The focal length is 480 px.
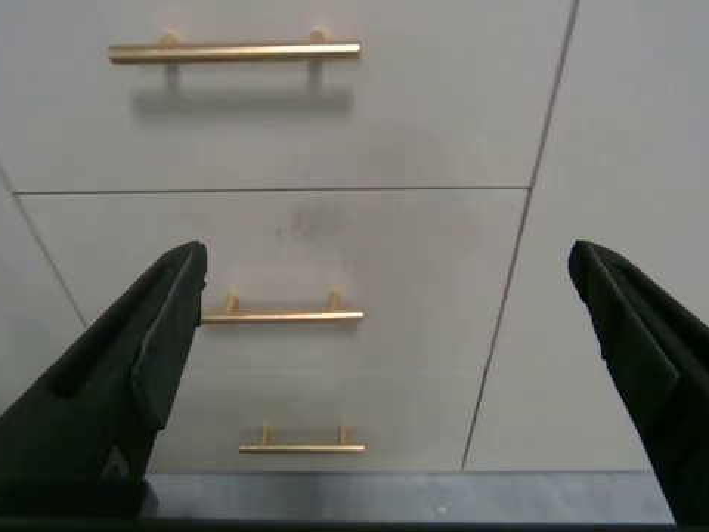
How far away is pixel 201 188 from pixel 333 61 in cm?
13.8

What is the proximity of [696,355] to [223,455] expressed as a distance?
27.00 inches

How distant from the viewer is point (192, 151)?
340 mm

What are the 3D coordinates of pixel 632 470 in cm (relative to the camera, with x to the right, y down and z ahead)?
(40.6, 29.8, 69.6)

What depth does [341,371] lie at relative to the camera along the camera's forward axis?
20.86 inches

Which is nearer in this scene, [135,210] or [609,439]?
[135,210]

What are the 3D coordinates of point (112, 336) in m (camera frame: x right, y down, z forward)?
(-0.043, 0.013, 0.086)

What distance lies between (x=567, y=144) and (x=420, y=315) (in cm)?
20.4

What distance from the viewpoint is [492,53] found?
297 millimetres

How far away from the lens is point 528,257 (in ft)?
1.366

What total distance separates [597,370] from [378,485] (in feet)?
1.140

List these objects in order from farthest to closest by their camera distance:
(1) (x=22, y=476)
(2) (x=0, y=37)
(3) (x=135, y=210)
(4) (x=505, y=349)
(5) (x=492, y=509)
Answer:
(5) (x=492, y=509) > (4) (x=505, y=349) > (3) (x=135, y=210) > (2) (x=0, y=37) > (1) (x=22, y=476)

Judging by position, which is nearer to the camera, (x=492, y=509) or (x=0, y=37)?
(x=0, y=37)

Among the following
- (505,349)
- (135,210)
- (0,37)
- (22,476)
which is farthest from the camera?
(505,349)

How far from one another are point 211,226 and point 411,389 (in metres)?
0.303

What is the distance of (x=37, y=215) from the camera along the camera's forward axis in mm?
376

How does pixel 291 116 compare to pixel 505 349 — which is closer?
pixel 291 116

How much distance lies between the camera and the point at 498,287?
442 mm

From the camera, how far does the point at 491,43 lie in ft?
0.959

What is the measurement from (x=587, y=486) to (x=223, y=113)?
69.2 cm

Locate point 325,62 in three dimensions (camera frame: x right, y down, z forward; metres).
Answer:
(-0.018, -0.127, 0.300)

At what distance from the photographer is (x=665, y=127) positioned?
1.093ft

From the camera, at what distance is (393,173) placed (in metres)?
0.356
